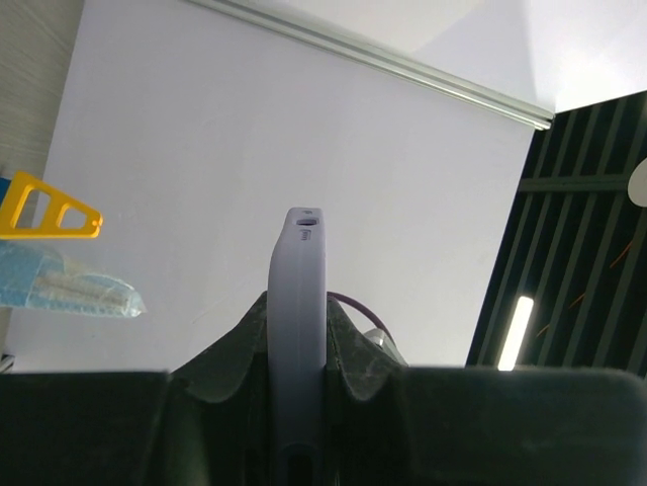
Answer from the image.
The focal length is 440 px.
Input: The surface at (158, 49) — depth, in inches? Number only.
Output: 30.6
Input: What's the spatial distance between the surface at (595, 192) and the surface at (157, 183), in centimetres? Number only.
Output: 220.2
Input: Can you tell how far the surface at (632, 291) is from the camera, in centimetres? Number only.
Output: 195.0
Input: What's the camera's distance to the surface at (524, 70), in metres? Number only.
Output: 0.805
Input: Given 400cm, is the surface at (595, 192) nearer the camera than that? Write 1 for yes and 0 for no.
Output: 1
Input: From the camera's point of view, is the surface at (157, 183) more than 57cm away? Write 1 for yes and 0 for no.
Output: 1
